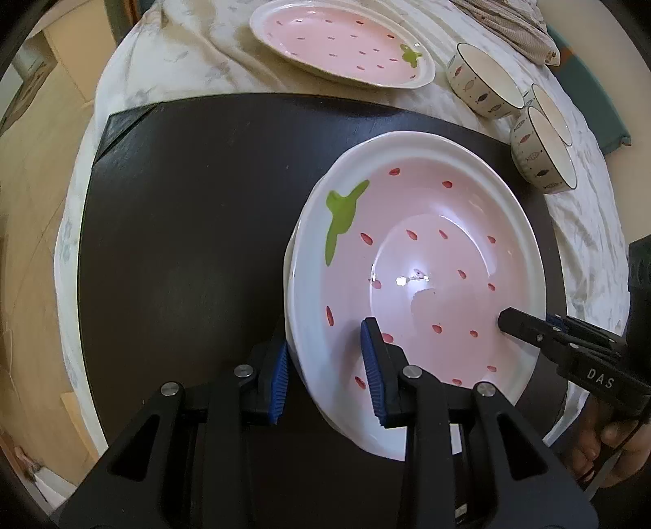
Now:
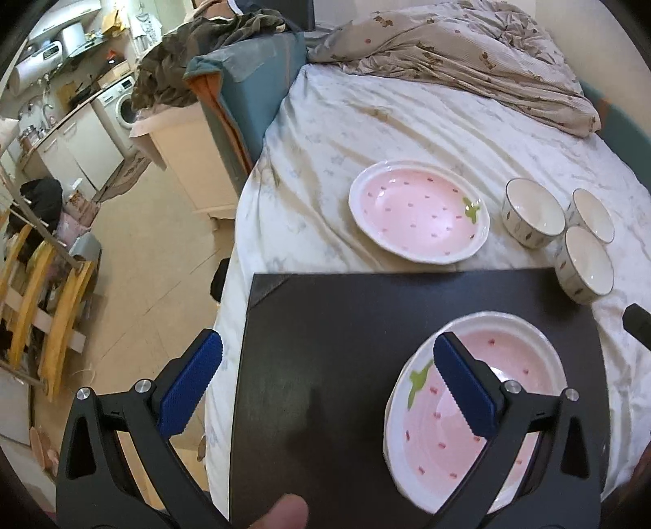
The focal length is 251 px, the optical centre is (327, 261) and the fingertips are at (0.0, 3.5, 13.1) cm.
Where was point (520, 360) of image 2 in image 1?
[486, 226]
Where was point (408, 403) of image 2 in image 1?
[326, 253]
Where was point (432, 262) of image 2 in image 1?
[357, 81]
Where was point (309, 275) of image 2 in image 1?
[180, 100]
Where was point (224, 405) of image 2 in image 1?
[69, 315]
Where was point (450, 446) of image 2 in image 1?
[401, 340]
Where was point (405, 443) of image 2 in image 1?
[326, 329]
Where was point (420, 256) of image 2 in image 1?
[340, 74]
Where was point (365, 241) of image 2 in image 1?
[265, 60]
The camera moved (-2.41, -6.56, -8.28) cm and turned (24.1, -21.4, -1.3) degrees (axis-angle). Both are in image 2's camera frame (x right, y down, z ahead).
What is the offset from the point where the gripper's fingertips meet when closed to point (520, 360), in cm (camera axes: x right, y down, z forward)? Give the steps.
Match in image 1: (486, 226)
Lens distortion: too large to triangulate
Estimated depth ~ 18.5 cm
Right of the camera ~ 19.8 cm
Down from the camera ~ 10.2 cm
Offset = (right, down, depth) - fingertips = (19.8, 10.2, 18.5) - (0.0, 3.5, 13.1) = (19.8, 6.7, 5.4) cm
If I closed now, would that point be between the fingertips? no
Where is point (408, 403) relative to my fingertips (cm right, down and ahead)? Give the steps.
Match in image 1: (326, 253)
Lens distortion: too large to triangulate
Estimated depth ~ 17.4 cm
Right of the camera ~ 6.7 cm
Down from the camera ~ 11.6 cm
Offset = (right, down, depth) - fingertips = (6.7, 11.6, 17.4) - (0.0, 3.5, 13.1) = (6.7, 8.1, 4.3) cm
If I closed now, would that point be between the fingertips? no
